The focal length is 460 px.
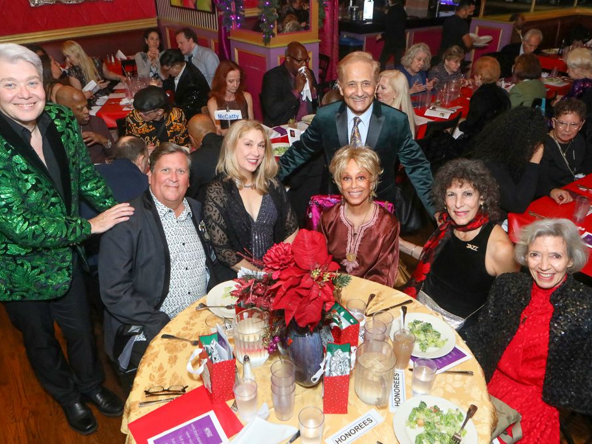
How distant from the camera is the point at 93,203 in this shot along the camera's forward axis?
94.1 inches

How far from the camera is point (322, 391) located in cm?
163

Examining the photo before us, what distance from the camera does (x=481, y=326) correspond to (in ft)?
6.91

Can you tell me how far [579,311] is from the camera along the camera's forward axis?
1.88 meters

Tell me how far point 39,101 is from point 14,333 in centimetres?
222

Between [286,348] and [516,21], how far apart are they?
8657 millimetres

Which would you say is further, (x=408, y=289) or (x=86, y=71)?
(x=86, y=71)

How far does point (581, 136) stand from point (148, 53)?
212 inches

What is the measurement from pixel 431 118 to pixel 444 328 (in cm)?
319

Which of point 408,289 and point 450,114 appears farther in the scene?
point 450,114

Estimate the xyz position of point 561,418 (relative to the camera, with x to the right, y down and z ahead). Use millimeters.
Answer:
(1433, 1063, 2527)

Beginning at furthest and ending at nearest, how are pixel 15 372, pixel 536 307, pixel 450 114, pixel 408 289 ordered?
pixel 450 114
pixel 15 372
pixel 408 289
pixel 536 307

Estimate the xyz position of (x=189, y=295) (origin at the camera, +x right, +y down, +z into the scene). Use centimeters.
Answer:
(-57, 39, 243)

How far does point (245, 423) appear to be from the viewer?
1533mm

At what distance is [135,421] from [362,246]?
1.48 metres

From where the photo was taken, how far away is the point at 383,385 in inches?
60.1

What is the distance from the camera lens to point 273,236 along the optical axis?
2780 millimetres

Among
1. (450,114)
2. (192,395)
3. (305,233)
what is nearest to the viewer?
(305,233)

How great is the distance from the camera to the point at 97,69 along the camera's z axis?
6270mm

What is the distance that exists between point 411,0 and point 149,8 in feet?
20.8

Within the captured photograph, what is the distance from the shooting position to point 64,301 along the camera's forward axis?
225 centimetres

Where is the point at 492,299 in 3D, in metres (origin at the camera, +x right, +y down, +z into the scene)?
(0.88, 0.35, 2.10)

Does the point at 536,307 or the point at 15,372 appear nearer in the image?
the point at 536,307
